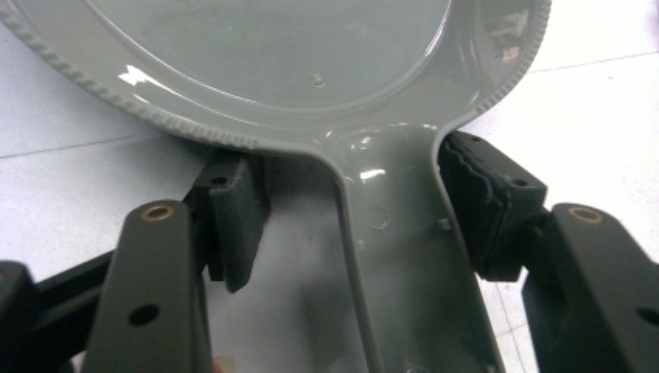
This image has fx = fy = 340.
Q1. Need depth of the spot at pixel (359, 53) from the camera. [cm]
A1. Approx. 11.2 centimeters

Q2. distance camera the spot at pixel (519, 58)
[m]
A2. Approx. 0.102 meters

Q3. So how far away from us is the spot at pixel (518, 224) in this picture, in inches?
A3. Approx. 2.9 inches

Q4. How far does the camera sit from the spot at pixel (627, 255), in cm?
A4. Approx. 6.1 centimeters

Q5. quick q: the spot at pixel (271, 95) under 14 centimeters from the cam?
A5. Yes

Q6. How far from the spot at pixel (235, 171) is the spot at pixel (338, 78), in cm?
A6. Approx. 5.1 centimeters

